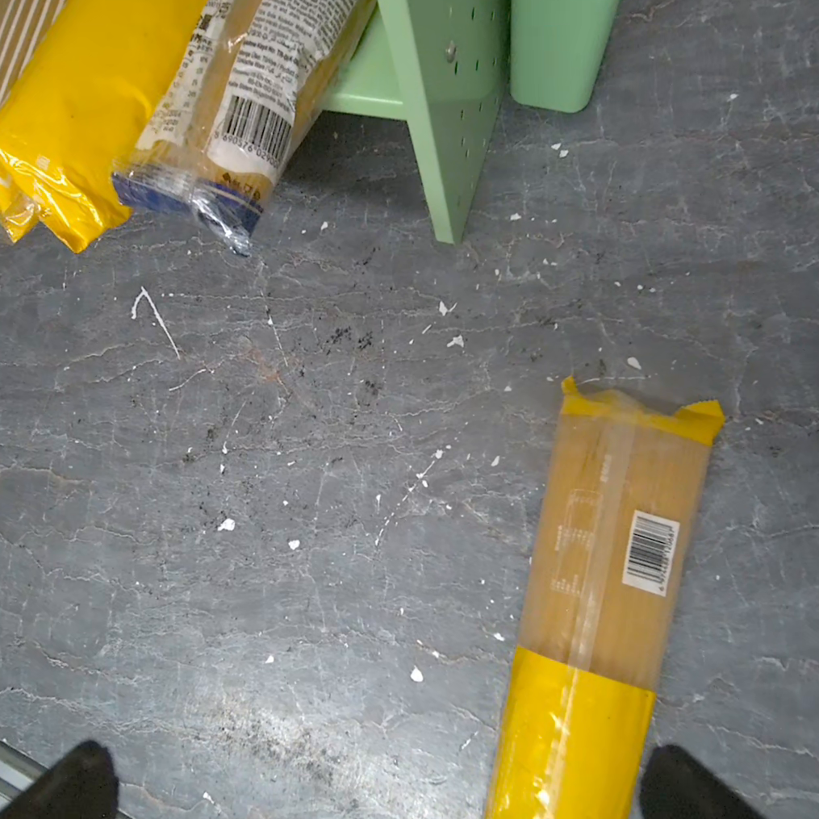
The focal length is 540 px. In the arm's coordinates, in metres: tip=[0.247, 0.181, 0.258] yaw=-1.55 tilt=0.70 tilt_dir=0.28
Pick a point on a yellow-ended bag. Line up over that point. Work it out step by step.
Yellow-ended bag: pixel (94, 82)
Going straight down, the gripper lands at: (475, 637)
Error right in the image ≈ -0.159 m
Error up in the image ≈ 0.243 m
Image right, in the arm's axes = (cos(yaw), sin(yaw)) = (cos(-1.55), sin(-1.55)) = (0.021, -1.000)
Image up, in the arm's axes = (-sin(yaw), cos(yaw)) = (1.000, 0.021)
Move = error right × image right + error up × image up = -0.159 × (0.021, -1.000) + 0.243 × (1.000, 0.021) = (0.240, 0.164) m
Target = tip + move = (0.247, 0.181) + (0.240, 0.164) = (0.487, 0.345) m
Length of the move = √(0.240² + 0.164²) = 0.291 m
Already lined up (within 0.02 m)? 0.291 ≥ 0.02, so no
